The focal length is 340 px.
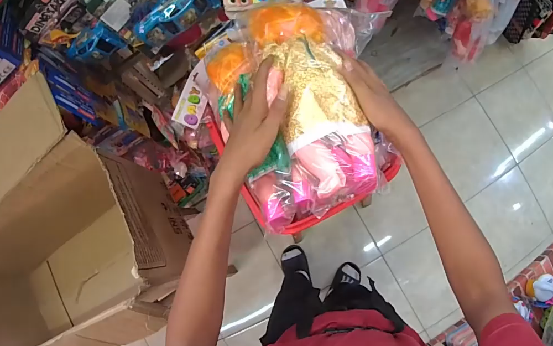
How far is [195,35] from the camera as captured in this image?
1.143 metres

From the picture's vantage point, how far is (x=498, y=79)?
1352mm

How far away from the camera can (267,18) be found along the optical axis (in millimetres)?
468

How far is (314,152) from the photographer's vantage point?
40.2 centimetres

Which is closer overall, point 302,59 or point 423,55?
point 302,59

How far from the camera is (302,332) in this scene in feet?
1.531

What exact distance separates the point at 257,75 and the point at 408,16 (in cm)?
138.4

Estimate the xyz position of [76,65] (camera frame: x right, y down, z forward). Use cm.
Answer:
(-49.2, -25.3, 69.3)

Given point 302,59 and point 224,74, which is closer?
point 302,59

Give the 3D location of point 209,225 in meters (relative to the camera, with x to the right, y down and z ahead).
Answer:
(-0.079, 0.061, 0.392)

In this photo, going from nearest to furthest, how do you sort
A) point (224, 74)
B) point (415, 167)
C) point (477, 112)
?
point (415, 167)
point (224, 74)
point (477, 112)

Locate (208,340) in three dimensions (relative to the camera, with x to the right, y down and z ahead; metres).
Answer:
(-0.088, 0.205, 0.380)

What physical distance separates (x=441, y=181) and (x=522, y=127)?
1412 mm

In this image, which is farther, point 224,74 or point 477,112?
point 477,112

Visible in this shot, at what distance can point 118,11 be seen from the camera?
477 mm

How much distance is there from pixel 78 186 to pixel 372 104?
64.3cm

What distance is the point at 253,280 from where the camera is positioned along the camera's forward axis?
4.860 feet

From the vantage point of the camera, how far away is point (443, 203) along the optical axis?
0.374 m

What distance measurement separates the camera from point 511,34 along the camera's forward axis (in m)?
1.205

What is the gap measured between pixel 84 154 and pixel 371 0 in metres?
0.963

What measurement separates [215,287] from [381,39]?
4.853 feet

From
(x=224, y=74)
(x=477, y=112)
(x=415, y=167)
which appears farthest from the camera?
(x=477, y=112)

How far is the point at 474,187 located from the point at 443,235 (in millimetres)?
1150
